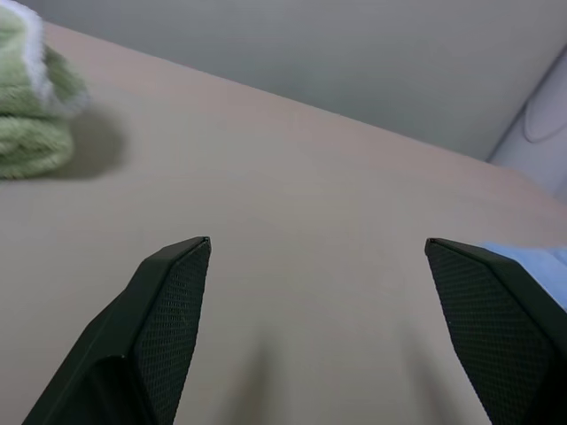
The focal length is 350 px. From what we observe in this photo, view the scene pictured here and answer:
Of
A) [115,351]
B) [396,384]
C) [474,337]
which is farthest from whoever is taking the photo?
[396,384]

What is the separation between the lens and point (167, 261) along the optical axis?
7.7 centimetres

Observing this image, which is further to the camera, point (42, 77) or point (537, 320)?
point (42, 77)

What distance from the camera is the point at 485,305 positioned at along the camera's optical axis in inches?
2.88

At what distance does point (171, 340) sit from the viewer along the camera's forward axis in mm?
71

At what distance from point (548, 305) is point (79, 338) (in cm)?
8.4

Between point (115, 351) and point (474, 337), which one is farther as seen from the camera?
point (474, 337)

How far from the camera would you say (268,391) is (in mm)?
134

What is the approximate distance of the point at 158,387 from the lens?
65 millimetres

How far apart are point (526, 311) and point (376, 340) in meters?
0.109

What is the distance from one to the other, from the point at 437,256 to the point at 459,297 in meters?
0.015

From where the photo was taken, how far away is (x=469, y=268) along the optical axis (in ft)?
0.261

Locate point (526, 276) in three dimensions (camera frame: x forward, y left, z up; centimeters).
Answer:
(7.1, -5.1, -1.3)

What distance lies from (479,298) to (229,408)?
0.094 metres

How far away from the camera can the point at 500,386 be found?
2.69 inches

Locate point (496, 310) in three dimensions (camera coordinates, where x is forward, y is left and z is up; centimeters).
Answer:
(7.0, -4.4, -2.0)

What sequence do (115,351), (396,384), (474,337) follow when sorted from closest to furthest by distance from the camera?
(115,351) < (474,337) < (396,384)

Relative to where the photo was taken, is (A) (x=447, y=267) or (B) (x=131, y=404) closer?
(B) (x=131, y=404)

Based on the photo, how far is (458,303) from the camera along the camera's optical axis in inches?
3.33

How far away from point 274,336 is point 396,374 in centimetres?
5.6

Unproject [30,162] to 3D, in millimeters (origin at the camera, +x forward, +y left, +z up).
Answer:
(193, 138, 28)

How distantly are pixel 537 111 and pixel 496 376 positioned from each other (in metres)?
0.792

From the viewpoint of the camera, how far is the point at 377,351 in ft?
0.523
